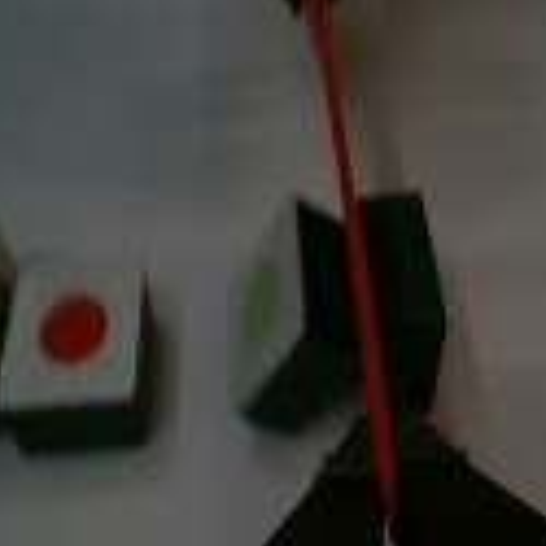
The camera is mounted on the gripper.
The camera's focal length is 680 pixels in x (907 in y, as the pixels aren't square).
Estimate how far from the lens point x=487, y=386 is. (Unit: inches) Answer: 8.5 inches.
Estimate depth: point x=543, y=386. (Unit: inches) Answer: 8.4 inches.
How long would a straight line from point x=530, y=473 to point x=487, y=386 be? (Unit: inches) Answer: 1.1 inches.
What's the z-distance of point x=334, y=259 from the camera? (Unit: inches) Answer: 7.8 inches.
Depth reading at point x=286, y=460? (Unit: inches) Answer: 8.2 inches.
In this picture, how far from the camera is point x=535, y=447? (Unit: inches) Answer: 8.0 inches.
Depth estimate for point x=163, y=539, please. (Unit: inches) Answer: 7.9 inches.
